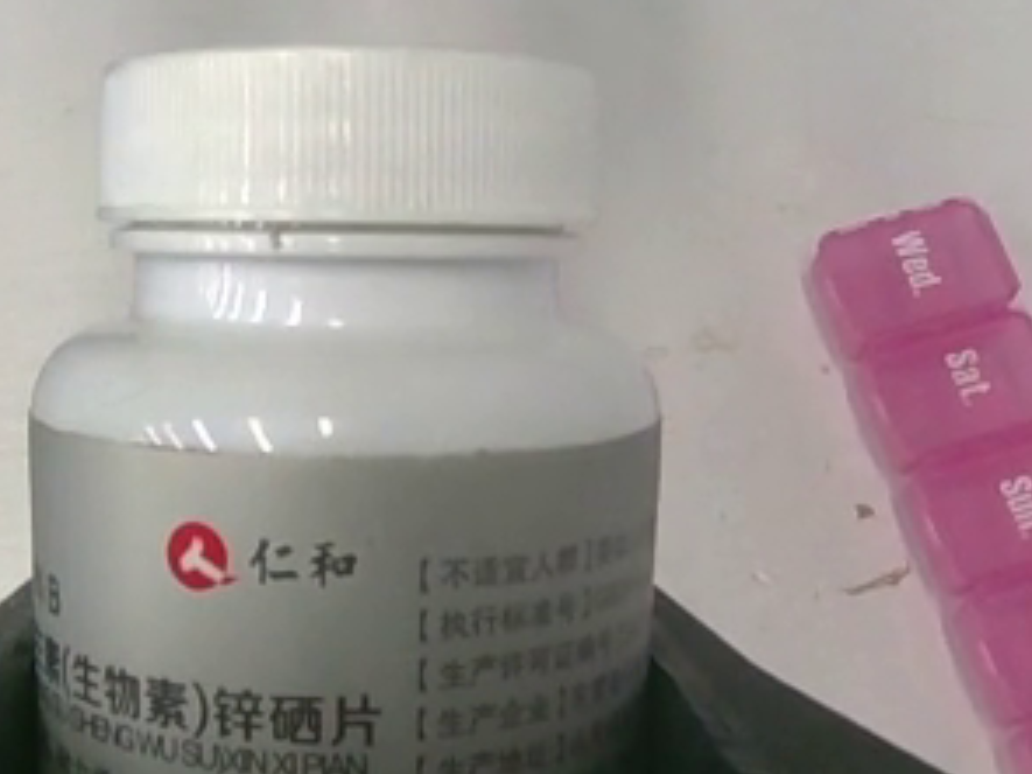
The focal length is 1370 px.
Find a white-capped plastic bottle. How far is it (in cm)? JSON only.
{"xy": [344, 523], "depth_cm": 8.9}
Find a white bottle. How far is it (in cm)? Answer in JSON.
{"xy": [348, 628], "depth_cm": 9.0}
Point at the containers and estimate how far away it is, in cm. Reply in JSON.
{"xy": [1012, 520], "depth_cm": 28.4}
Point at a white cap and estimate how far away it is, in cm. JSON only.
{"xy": [348, 138], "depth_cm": 9.0}
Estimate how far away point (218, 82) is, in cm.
9.1
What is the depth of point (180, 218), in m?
0.094
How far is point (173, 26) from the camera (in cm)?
37.0
